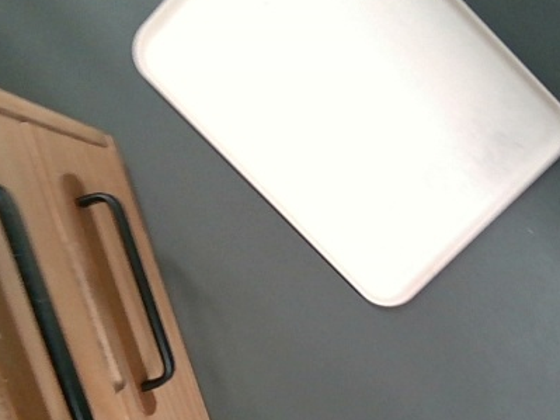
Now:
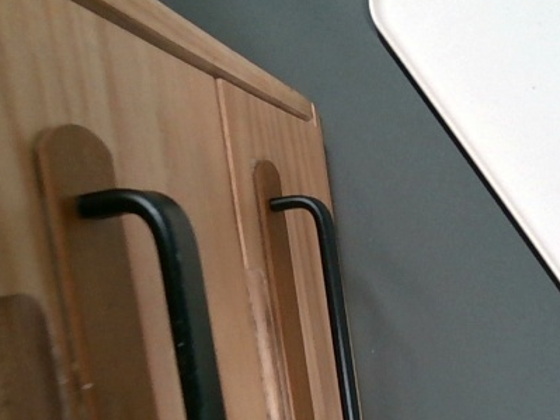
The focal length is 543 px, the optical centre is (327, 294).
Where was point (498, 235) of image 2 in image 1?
[256, 208]
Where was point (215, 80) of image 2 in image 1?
[22, 123]
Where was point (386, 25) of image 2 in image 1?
[151, 74]
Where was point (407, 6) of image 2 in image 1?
[163, 59]
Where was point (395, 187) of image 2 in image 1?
[179, 186]
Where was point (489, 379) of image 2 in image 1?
[271, 310]
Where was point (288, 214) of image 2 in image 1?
[93, 208]
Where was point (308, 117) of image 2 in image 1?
[105, 144]
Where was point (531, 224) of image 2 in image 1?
[274, 197]
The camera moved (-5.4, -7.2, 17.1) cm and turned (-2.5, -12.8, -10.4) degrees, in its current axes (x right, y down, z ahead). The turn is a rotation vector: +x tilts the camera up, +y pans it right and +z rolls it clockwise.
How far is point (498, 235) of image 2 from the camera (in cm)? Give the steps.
Same point in image 1: (256, 208)
Lens distortion: small
Corrected for the turn = (256, 208) rotated by (2.5, 12.8, 10.4) degrees = (396, 183)
Disparity in x = 396 - 498 = -102 px
Pixels from centre = 396 - 327 = 69 px
Depth = (focal length · move right - pixels from centre · move ahead) / disparity = (543 · (-5.4) - 69 · 17.1) / (-102) = (-2932.2 - 1179.9) / (-102) = -4112.1 / (-102) = 40.3 cm
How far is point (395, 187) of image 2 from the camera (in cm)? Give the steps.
Same point in image 1: (179, 186)
Lens distortion: small
Corrected for the turn = (179, 186) rotated by (2.5, 12.8, 10.4) degrees = (326, 151)
Disparity in x = 326 - 395 = -69 px
Pixels from centre = 326 - 327 = -1 px
Depth = (focal length · move right - pixels from centre · move ahead) / disparity = (543 · (-5.4) - (-1) · 17.1) / (-69) = (-2932.2 - (-17.1)) / (-69) = -2915.1 / (-69) = 42.2 cm
